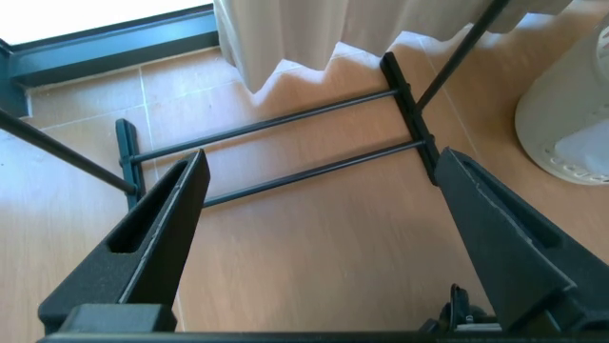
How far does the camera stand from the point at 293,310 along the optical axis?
2.402ft

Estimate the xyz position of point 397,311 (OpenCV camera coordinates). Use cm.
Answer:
(22.9, 32.9, 73.6)

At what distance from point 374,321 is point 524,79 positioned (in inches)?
33.06

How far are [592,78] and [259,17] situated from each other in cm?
68.8

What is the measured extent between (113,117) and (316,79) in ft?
1.91

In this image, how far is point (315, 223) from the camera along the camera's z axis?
795 millimetres

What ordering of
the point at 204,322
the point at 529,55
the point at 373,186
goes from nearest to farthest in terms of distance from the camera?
the point at 204,322, the point at 373,186, the point at 529,55

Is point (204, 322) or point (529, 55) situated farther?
point (529, 55)

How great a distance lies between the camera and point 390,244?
0.78m

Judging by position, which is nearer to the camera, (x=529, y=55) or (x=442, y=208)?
(x=442, y=208)

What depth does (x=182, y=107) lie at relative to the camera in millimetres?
881

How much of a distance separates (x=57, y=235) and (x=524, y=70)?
4.553ft

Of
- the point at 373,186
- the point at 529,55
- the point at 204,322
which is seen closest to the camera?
the point at 204,322

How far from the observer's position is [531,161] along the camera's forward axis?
0.86 m

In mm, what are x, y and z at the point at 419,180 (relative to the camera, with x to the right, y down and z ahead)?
(317, 22, 835)

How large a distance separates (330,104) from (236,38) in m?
0.32

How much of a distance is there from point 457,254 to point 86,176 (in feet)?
3.20

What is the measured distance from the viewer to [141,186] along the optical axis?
790 mm

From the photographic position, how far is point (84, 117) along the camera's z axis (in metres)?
0.86

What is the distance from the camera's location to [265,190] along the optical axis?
2.625 feet

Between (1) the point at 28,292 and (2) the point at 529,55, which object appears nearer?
(1) the point at 28,292

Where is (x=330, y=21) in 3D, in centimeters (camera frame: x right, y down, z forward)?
(7.0, -35.5, 73.3)

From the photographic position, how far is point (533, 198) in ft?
2.71
